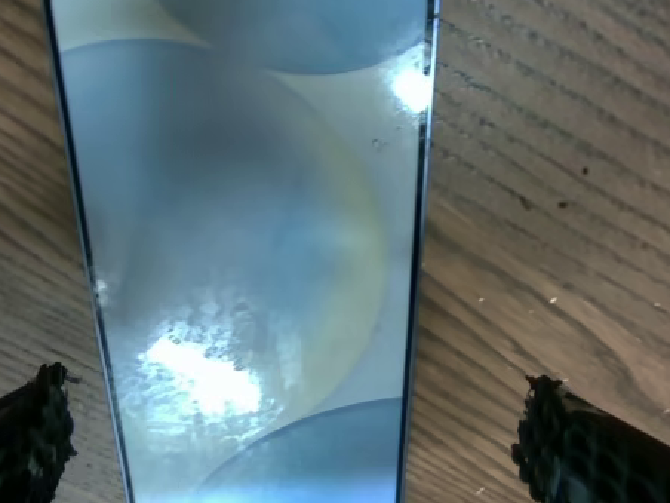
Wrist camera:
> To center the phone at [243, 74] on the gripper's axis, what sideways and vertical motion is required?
left by 0.011m and up by 0.059m
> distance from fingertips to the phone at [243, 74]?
about 0.067m
